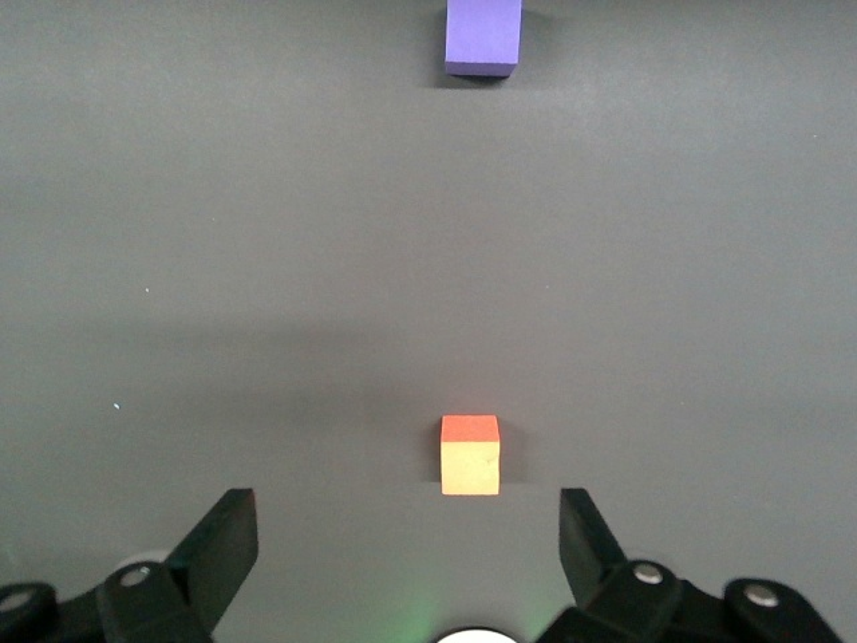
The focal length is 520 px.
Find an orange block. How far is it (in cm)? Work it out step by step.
Pixel: (469, 436)
Edge pixels: (470, 415), (470, 494)
Apparent size = 494 − 415 = 79 px
Actual size ≈ 8.3 cm
Distance from the camera = focal length × actual size / apparent size = 520 × 8.3 / 79 = 54.6 cm
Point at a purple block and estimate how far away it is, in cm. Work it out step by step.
Pixel: (484, 27)
Edge pixels: (446, 38), (518, 38)
Apparent size = 518 − 446 = 72 px
Actual size ≈ 6.0 cm
Distance from the camera = focal length × actual size / apparent size = 520 × 6.0 / 72 = 43.3 cm
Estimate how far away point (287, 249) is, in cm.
54.0
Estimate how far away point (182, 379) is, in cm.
58.7
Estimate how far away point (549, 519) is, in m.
0.613
